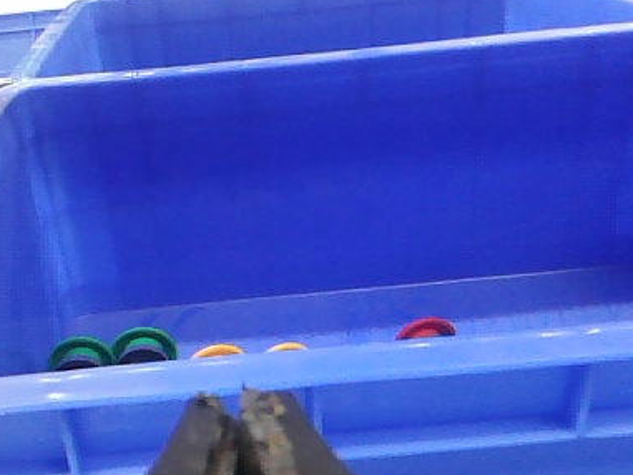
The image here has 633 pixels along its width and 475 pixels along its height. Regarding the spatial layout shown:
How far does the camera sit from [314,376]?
20.1 cm

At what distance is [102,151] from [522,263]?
0.282 meters

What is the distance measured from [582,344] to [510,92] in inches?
12.51

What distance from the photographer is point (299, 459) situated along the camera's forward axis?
0.298 feet

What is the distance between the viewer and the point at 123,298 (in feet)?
1.720

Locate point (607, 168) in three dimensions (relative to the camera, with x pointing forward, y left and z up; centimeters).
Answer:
(53.7, -18.0, 4.2)

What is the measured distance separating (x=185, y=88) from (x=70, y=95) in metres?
0.066

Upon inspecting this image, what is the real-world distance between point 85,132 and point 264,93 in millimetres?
108

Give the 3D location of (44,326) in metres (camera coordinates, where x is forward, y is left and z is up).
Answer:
(0.455, 0.156, -0.051)

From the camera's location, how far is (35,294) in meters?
0.444

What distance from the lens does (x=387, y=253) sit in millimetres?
539

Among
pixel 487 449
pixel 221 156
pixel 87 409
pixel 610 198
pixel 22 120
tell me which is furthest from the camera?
pixel 610 198

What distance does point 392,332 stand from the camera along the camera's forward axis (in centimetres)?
50.3

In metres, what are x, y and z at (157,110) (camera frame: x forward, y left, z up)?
(0.477, 0.094, 0.075)

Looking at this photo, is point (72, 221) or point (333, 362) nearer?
point (333, 362)

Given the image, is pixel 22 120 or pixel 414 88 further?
pixel 414 88

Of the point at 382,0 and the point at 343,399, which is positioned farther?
the point at 382,0

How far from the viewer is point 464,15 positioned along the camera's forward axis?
78.9 cm

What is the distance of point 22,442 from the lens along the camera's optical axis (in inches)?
7.96

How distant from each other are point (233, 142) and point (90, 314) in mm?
149

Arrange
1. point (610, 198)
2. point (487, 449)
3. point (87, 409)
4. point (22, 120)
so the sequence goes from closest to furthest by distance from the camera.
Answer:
point (87, 409) < point (487, 449) < point (22, 120) < point (610, 198)

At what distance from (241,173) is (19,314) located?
0.534 feet

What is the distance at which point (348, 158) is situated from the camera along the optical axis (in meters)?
0.507
